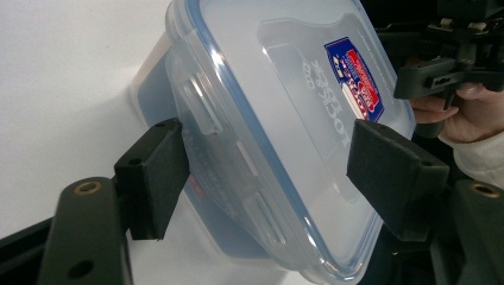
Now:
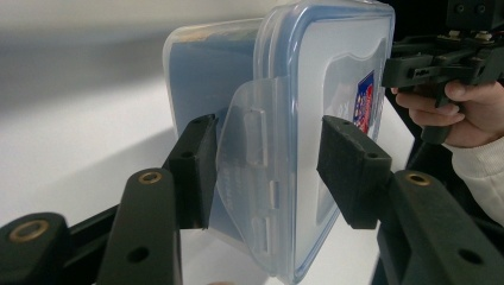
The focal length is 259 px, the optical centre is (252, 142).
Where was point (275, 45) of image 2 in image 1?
moved
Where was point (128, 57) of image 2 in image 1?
out of view
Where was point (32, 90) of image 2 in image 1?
out of view
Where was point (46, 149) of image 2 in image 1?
out of view
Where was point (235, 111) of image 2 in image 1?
moved
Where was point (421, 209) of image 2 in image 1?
on the gripper
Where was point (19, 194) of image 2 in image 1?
out of view
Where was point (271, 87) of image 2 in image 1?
moved
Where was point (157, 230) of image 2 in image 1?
on the gripper
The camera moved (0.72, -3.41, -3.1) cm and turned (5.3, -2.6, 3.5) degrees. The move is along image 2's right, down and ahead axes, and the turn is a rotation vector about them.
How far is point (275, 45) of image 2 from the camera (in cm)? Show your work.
Same point in image 1: it moved, so can't triangulate
Estimated depth ≈ 8.5 cm
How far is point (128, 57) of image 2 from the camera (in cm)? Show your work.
Same point in image 1: out of view, so can't triangulate
Estimated depth ≈ 19.2 cm
